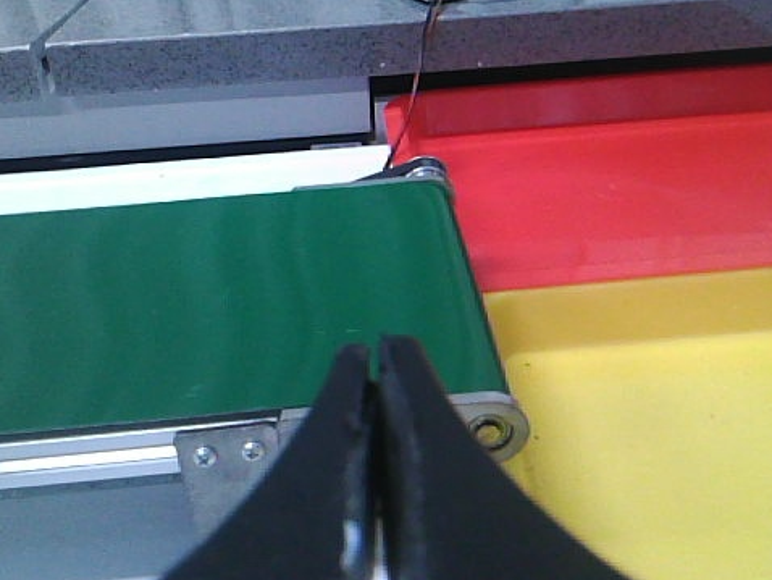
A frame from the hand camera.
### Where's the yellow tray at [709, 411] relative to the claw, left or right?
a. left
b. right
b

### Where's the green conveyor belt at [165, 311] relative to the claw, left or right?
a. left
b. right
a

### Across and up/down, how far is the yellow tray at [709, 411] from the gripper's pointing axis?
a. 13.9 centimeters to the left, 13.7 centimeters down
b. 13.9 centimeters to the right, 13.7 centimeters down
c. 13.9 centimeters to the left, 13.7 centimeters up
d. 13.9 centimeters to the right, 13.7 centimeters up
b

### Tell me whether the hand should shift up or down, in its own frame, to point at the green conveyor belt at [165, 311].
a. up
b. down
b

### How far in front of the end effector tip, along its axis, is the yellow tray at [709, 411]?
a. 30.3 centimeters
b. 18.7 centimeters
b

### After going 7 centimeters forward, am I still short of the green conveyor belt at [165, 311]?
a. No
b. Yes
b

